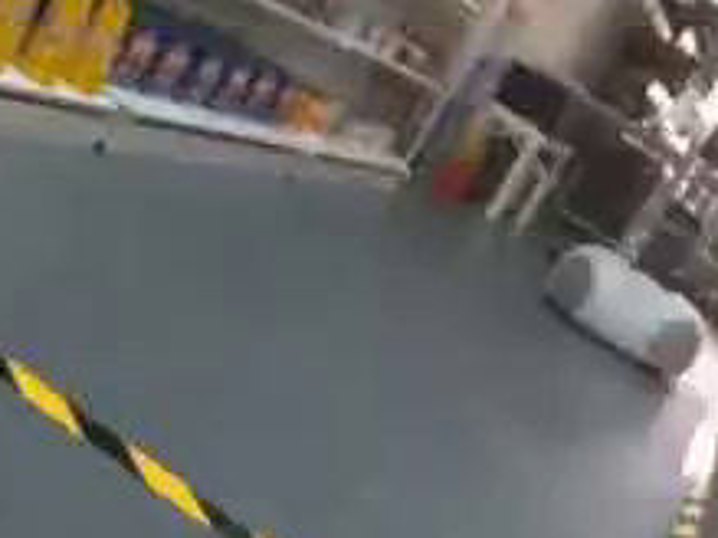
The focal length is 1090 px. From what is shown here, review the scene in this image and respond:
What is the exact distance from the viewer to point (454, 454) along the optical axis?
1.962 meters

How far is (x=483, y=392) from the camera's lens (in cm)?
249.4

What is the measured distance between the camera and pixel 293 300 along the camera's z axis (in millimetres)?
2361

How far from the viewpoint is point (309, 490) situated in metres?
1.501

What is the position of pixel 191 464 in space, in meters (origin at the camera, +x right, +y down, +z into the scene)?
(-0.204, 0.247, 1.401)

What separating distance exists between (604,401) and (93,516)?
86.83 inches

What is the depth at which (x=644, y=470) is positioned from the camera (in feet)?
8.508

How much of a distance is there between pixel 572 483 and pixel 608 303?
5.764 ft

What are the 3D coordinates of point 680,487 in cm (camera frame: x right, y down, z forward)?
(81.3, 54.9, 263.4)

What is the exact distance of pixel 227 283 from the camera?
2.217 meters

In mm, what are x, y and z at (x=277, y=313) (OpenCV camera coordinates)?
(-151, 91, 2198)

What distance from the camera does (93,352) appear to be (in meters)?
1.574

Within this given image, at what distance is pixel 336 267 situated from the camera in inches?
112.25

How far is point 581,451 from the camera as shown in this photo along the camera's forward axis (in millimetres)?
2454
